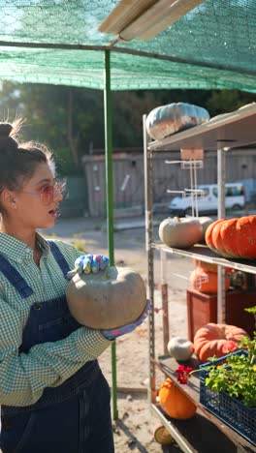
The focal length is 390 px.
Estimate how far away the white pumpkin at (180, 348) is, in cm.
304.1
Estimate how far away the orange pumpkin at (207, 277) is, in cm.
378.7
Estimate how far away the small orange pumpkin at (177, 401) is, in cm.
300.8
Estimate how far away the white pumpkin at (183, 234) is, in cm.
299.2
